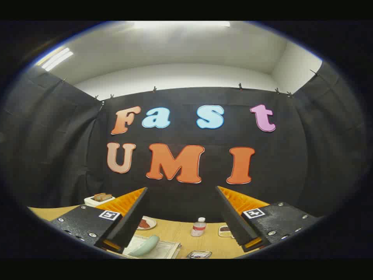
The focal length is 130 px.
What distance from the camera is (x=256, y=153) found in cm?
65.3

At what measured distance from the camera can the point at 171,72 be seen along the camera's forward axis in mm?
1259

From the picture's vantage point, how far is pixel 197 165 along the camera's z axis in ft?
2.26

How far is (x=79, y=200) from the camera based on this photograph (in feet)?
2.11

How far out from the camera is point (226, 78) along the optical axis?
1193 mm

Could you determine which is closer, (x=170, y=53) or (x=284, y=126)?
(x=284, y=126)

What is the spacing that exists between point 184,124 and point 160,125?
162mm

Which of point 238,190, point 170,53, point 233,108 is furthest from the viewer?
point 170,53

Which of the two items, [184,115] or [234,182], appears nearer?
[234,182]

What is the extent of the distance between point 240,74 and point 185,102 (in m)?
0.94

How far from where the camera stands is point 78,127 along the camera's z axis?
0.76 m

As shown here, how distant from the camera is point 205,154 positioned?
0.70m

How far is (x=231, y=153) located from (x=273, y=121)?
15.23 inches

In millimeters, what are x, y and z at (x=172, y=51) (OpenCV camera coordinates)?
(-136, -1173, 1102)

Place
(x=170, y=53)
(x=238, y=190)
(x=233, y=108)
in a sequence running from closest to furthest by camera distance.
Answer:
(x=238, y=190), (x=233, y=108), (x=170, y=53)

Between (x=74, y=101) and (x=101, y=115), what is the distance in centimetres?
32.0

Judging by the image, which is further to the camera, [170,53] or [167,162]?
[170,53]

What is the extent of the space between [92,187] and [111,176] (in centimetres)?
22.3

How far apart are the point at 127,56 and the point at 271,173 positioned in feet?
6.38

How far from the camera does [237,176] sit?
642mm

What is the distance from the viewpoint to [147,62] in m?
1.27

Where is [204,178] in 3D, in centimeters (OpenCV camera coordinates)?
(9.9, 23.7, 66.6)

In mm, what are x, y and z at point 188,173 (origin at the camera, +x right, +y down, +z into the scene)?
(11, 213, 684)
